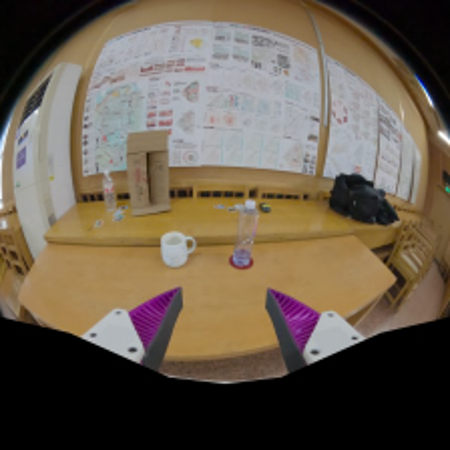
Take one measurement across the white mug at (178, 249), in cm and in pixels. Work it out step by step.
Physical size ≈ 11.7 cm
Edge pixels: (178, 232), (178, 266)
Size in the image = 266 - 232 = 34 px
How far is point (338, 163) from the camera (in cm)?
115.9
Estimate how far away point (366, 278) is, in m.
0.553
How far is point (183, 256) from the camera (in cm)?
57.2
